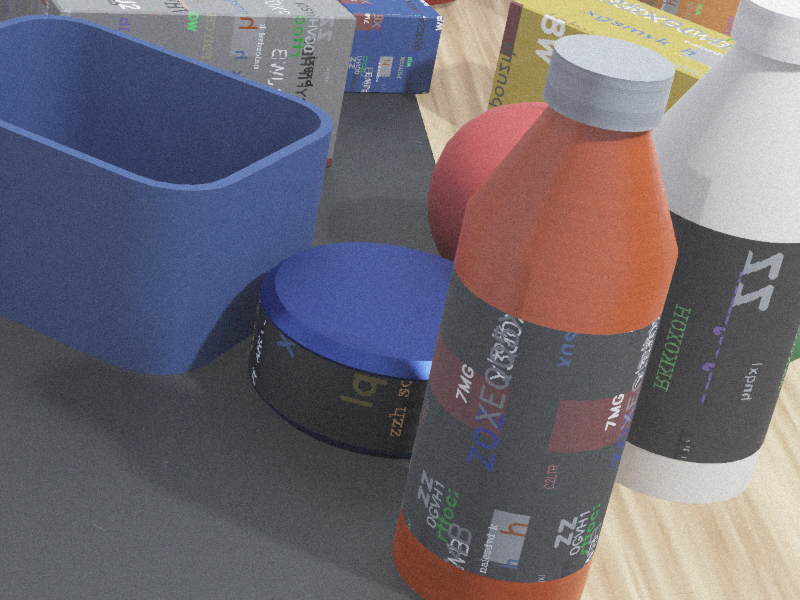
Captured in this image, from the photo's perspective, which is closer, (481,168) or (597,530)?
(597,530)

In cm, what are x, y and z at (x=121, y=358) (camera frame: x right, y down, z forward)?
(-8.8, 1.8, 55.2)

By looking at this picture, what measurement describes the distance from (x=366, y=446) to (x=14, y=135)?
0.475ft

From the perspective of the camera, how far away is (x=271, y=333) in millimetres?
535

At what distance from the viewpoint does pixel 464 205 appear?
607 mm

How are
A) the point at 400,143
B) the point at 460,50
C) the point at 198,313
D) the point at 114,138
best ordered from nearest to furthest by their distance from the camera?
the point at 198,313 → the point at 114,138 → the point at 400,143 → the point at 460,50

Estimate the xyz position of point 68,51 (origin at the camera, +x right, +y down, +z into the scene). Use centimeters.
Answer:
(-12.1, -9.1, 64.1)

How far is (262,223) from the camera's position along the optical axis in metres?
0.564

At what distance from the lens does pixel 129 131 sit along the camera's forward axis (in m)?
0.643

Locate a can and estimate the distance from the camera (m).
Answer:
(350, 343), 0.522 m

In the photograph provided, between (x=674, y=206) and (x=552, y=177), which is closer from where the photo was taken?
(x=552, y=177)

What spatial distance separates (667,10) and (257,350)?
369 millimetres

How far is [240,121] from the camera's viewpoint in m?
0.619

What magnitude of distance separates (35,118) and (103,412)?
0.538 ft

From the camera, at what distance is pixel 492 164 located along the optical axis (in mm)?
603

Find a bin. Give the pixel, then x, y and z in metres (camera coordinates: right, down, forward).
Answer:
(131, 233), at (-0.082, -0.020, 0.533)

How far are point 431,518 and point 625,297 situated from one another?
84 millimetres

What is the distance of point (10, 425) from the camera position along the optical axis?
51.4cm

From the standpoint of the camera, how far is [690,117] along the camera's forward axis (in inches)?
19.92
